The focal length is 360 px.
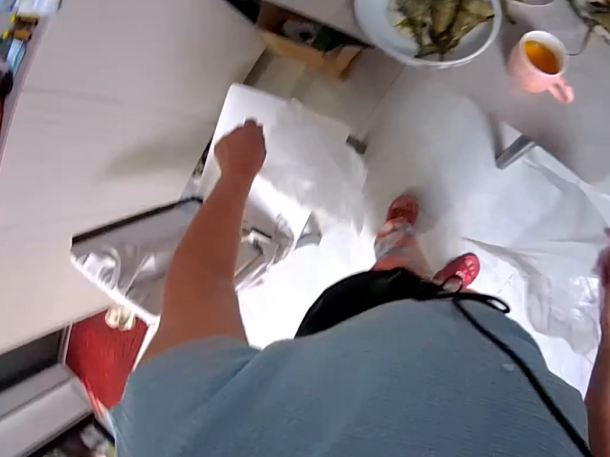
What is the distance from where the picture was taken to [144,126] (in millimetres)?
1072

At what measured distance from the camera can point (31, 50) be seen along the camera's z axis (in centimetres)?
55.0

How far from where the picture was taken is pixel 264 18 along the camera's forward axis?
3.636ft

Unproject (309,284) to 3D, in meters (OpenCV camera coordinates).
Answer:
(0.017, 0.205, 1.320)

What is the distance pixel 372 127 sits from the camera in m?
1.30

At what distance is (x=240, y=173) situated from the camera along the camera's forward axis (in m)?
0.53

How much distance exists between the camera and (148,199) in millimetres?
1185

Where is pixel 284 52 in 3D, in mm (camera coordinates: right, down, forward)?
(-72, -651, 1214)

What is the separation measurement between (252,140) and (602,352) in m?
0.60

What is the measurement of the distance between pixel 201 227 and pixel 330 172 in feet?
1.06

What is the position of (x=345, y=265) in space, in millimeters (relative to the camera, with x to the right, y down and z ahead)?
(152, 137, 1332)

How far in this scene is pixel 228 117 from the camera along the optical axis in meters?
0.98

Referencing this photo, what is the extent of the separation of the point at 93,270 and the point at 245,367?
52.5 centimetres

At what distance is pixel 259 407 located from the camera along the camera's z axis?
0.655ft

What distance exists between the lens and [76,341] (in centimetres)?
222.0
